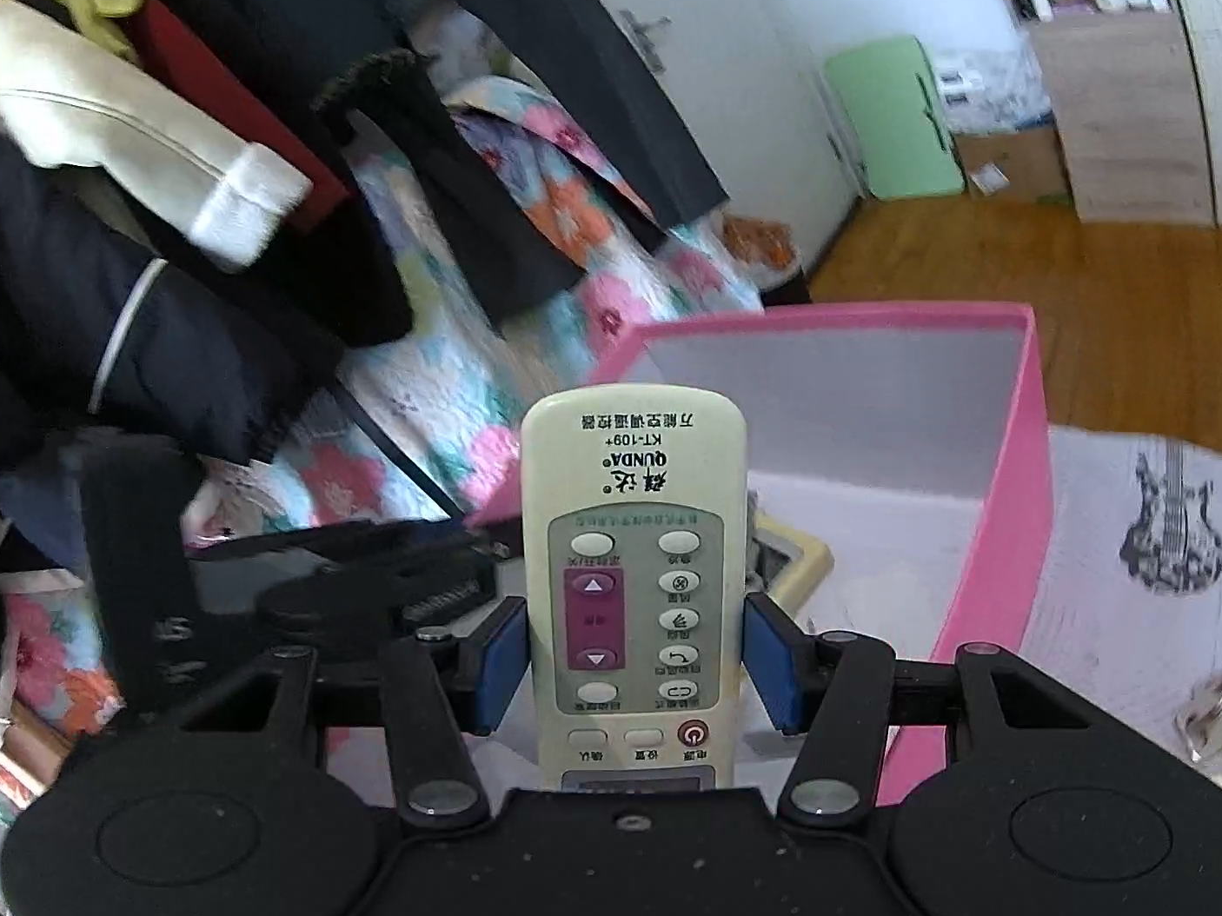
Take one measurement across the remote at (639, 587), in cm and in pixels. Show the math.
Actual span ≈ 4.2 cm
Edge pixels: (526, 593), (747, 582)
Span in pixels = √((747 - 526)² + (593 - 582)²) = 221 px
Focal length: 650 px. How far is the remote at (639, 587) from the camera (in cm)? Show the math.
Depth = focal length × actual span / span in pixels = 650 × 4.2 / 221 = 12.4 cm
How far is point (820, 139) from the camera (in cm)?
203.5
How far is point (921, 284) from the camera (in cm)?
169.2
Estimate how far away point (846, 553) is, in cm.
29.7
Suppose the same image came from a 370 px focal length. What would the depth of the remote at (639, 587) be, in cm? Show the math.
Depth = focal length × actual span / span in pixels = 370 × 4.2 / 221 = 7.0 cm
